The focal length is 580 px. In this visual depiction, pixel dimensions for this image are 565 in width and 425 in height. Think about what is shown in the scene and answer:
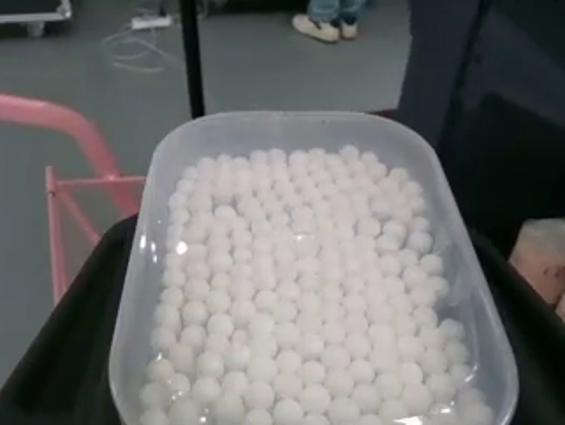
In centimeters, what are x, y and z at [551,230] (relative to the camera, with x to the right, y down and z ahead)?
(32.6, 2.3, 72.4)

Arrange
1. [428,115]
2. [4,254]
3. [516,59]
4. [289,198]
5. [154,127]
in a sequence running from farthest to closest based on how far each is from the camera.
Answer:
[154,127], [4,254], [428,115], [516,59], [289,198]

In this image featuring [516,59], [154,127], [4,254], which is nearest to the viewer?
[516,59]

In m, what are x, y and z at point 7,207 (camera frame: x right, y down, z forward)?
(-0.816, -0.015, 1.685)

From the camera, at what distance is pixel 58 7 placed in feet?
7.638

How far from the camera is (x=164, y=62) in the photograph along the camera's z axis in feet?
7.711

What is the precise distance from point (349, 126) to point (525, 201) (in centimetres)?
80.2

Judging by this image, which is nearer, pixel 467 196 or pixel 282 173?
pixel 282 173

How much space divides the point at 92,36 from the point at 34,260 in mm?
1236

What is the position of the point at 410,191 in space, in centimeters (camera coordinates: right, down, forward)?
(2.7, -0.4, 12.8)

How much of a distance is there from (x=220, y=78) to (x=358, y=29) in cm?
70.7

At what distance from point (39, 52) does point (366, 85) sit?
4.285 feet

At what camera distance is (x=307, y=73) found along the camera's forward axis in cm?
231.5

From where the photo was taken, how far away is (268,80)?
2.266 m

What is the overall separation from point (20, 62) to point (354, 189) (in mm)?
2444

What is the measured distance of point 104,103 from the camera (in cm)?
212.8

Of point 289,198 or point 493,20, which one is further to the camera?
point 493,20

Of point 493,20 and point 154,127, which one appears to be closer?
point 493,20

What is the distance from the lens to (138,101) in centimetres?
215.4

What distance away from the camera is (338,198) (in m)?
0.126

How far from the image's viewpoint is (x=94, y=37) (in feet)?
7.977

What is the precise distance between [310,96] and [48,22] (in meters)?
1.190

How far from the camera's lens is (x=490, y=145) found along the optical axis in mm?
777
